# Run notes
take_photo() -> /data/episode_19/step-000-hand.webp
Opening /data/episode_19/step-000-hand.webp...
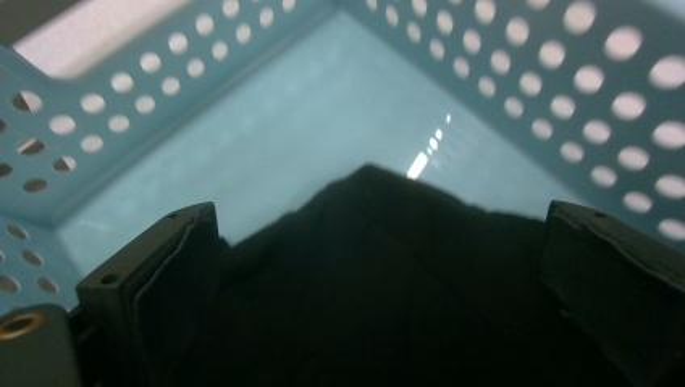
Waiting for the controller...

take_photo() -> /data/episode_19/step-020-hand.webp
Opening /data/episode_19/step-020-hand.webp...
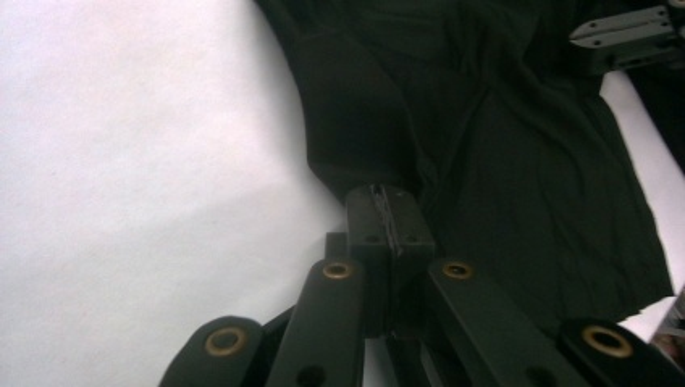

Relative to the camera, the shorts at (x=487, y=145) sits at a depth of 0.17m.
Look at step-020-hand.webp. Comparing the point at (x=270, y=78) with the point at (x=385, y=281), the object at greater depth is the point at (x=270, y=78).
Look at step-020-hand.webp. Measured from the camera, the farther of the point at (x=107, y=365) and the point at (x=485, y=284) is the point at (x=107, y=365).
